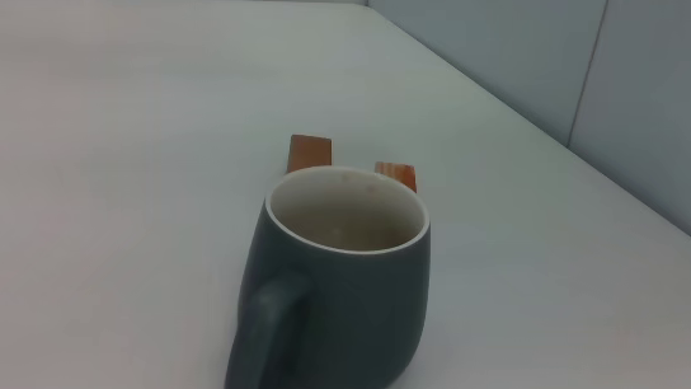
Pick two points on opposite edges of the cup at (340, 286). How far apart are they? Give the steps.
Physical span ≈ 8.7 cm
Edge pixels: (246, 270), (426, 301)
Span in pixels = √((426 - 246)² + (301 - 270)²) = 183 px
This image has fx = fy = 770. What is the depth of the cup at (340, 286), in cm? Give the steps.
Depth = focal length · physical span / span in pixels = 770 · 8.7 / 183 = 36.6 cm
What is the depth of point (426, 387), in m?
0.391
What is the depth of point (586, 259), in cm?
53.1
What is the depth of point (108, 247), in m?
0.448
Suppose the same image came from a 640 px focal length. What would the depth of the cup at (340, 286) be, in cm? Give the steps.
Depth = focal length · physical span / span in pixels = 640 · 8.7 / 183 = 30.4 cm
